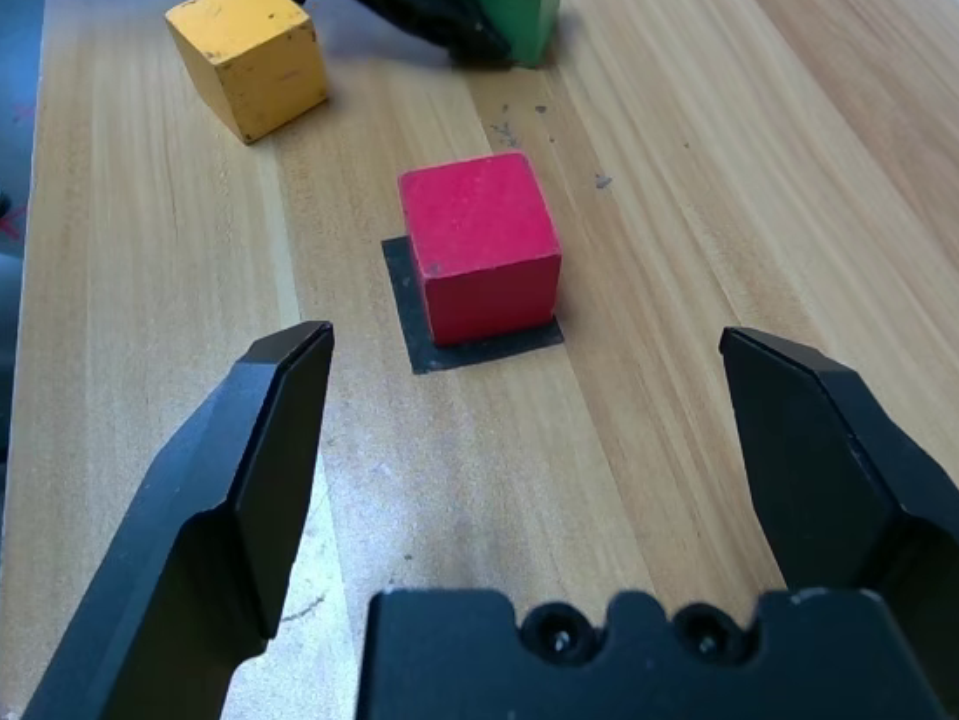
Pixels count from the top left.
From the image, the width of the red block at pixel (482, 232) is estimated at 1.6 inches.
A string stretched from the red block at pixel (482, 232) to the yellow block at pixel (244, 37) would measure 4.7 inches.
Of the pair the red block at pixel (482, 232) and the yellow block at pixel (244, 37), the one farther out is the yellow block.
